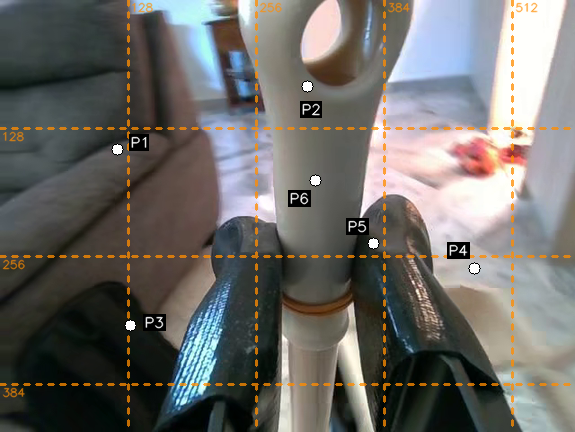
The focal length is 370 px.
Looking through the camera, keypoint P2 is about 62mm away.
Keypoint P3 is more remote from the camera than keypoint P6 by 752mm.
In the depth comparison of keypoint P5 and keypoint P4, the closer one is keypoint P5.
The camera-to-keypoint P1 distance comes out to 963mm.
